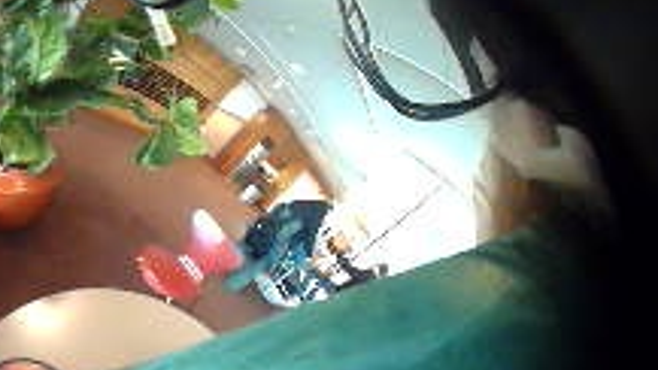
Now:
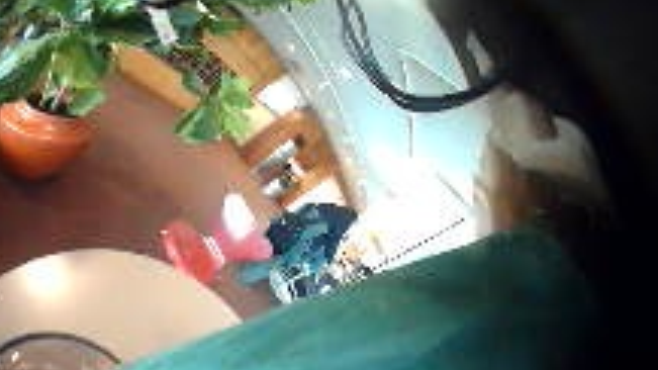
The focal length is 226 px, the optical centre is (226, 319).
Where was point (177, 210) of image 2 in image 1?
[151, 235]
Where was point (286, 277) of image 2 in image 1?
[273, 278]
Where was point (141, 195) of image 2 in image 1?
[118, 225]
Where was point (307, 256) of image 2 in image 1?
[289, 254]
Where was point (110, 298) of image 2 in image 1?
[82, 330]
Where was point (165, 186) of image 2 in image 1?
[140, 212]
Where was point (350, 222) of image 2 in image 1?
[325, 214]
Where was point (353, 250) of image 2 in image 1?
[342, 239]
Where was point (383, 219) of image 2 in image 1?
[362, 203]
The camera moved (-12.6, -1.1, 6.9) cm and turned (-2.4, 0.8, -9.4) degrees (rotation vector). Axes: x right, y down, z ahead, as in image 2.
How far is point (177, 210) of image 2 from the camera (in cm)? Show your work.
In image 1: (151, 235)
Lens distortion: too large to triangulate
Depth by eye ~ 223.1 cm
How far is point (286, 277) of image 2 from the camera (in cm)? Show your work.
In image 1: (273, 278)
Lens distortion: small
Corrected for the turn = (273, 278) rotated by (2.4, -0.8, 9.4) degrees = (277, 276)
Shift in x = 277 - 286 = -9 px, too small to triangulate
Depth by eye ~ 351.8 cm
